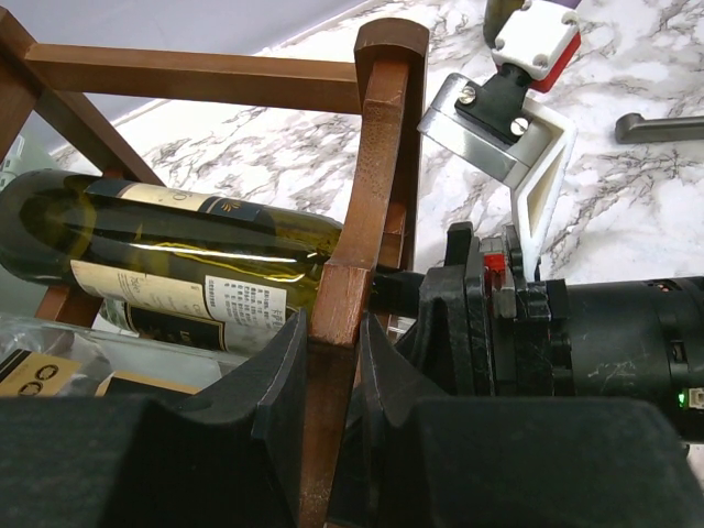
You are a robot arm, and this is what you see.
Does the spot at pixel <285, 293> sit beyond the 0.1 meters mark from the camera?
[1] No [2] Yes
2
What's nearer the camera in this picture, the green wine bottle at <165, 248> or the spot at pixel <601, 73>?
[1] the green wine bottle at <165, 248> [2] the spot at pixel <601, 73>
1
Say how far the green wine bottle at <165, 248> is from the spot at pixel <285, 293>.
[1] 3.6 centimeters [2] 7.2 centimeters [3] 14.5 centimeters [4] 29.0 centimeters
2
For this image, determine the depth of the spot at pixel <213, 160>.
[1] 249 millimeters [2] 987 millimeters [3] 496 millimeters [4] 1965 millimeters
3
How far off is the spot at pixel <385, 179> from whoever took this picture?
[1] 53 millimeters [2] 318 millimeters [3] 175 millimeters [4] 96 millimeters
3
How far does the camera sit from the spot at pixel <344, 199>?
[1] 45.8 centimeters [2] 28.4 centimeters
1
